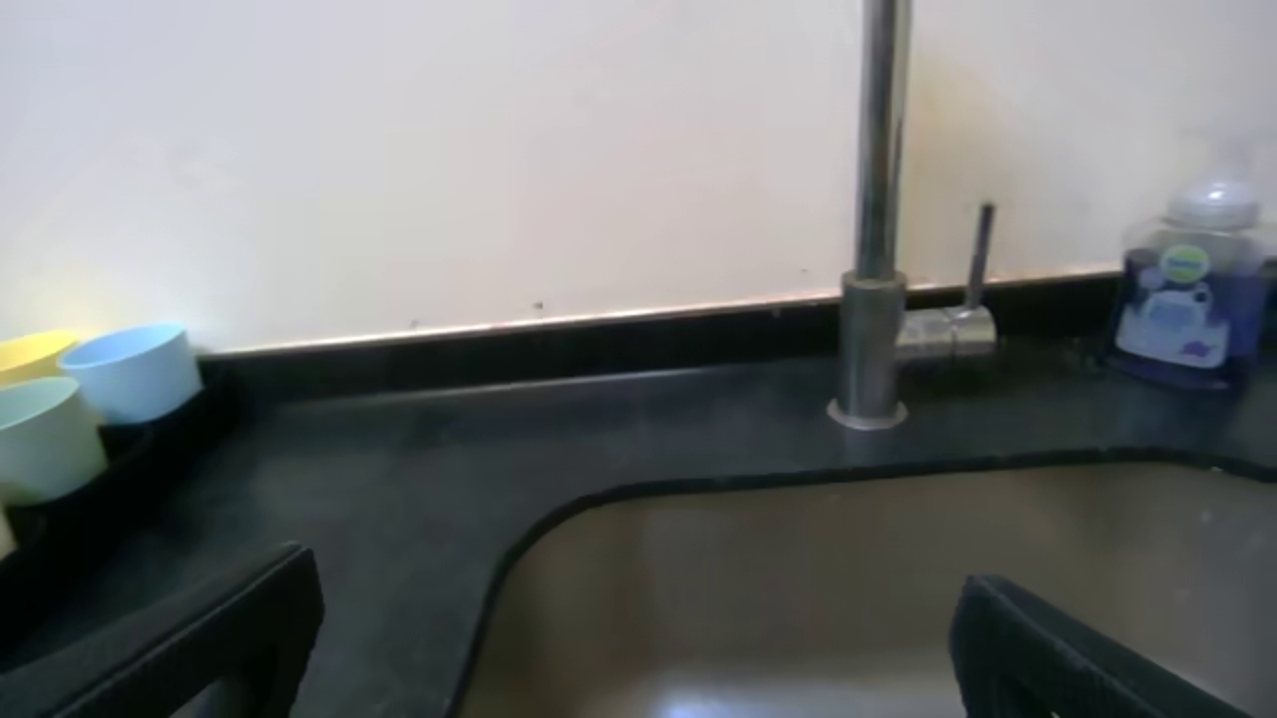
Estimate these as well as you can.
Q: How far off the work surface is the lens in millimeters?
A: ~241 mm
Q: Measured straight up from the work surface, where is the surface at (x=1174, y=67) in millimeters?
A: ~179 mm
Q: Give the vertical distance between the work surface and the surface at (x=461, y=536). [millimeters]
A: ~0 mm
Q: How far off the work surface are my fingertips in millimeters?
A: ~166 mm
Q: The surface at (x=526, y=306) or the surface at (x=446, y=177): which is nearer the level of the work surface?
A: The surface at (x=526, y=306)
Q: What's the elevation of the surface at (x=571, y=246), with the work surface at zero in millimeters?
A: ~103 mm
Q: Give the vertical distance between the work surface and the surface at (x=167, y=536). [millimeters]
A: ~0 mm
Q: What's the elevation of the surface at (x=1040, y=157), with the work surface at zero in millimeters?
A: ~128 mm
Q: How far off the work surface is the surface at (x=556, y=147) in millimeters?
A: ~175 mm
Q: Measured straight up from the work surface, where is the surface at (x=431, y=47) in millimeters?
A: ~248 mm
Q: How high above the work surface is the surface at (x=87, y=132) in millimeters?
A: ~223 mm
